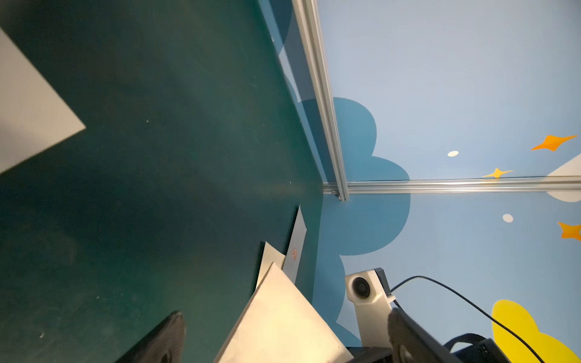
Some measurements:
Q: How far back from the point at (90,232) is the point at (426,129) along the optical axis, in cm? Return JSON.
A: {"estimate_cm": 40}
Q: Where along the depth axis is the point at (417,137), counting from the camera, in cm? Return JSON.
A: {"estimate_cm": 56}
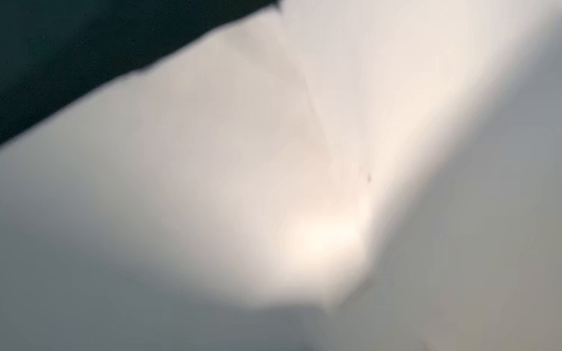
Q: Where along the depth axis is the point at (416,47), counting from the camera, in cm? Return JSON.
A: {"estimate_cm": 8}
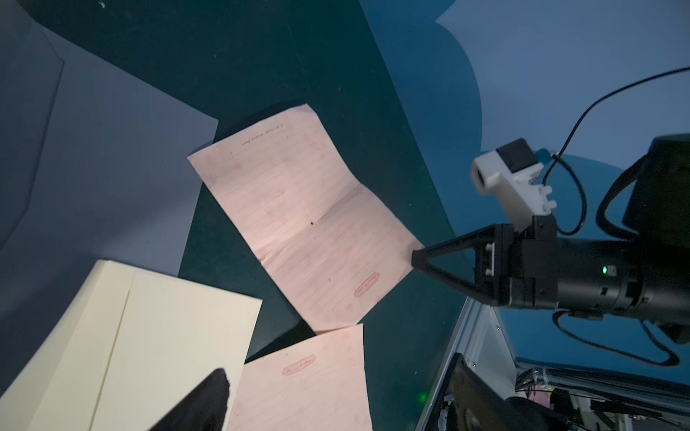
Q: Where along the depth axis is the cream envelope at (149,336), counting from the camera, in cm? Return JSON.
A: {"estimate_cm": 17}
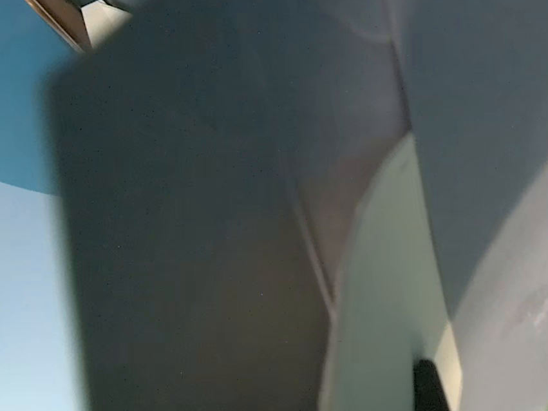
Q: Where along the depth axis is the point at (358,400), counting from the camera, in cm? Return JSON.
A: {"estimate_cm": 7}
